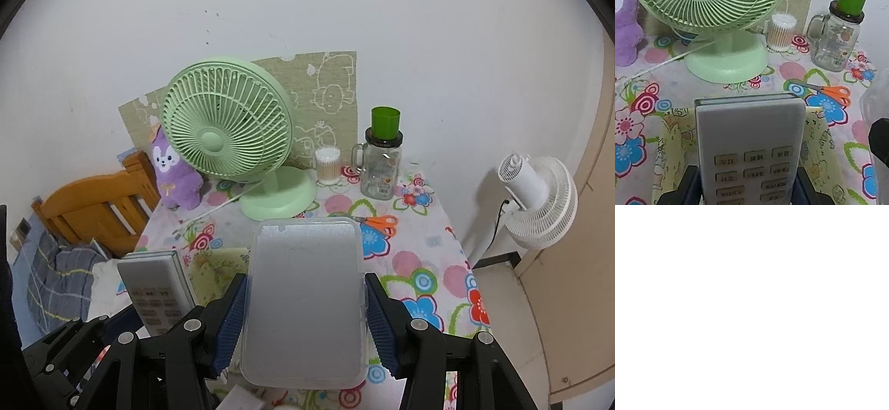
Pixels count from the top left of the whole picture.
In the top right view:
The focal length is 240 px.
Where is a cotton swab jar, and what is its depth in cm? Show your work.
Location: (780, 32)
Endpoints: (767, 28), (792, 35)
Apparent size = √((792 − 767)² + (35 − 28)²) = 26 px
Real size ≈ 5.6 cm
Depth = focal length × real size ÷ apparent size = 240 × 5.6 ÷ 26 = 51.7 cm
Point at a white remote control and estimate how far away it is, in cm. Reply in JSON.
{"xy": [749, 172], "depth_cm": 9.8}
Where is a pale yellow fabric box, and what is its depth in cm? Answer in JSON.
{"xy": [823, 149], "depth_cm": 27.2}
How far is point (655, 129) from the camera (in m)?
0.371
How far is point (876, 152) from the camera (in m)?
0.101
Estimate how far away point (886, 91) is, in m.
0.108
